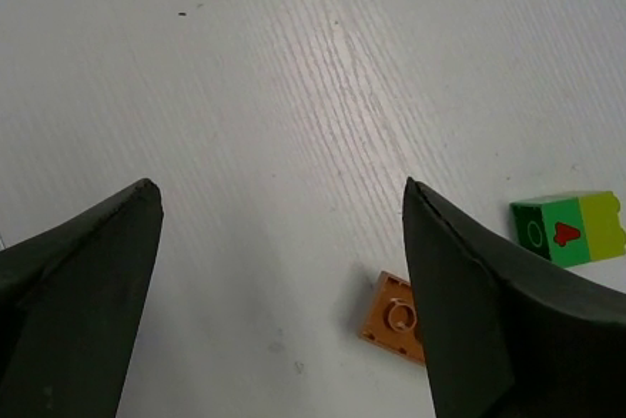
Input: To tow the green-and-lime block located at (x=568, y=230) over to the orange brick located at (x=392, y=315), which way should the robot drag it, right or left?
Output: left
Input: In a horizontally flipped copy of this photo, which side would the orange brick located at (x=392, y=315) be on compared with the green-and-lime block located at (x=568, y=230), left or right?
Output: right
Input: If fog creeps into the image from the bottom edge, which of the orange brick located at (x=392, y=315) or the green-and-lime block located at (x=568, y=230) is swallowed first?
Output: the orange brick
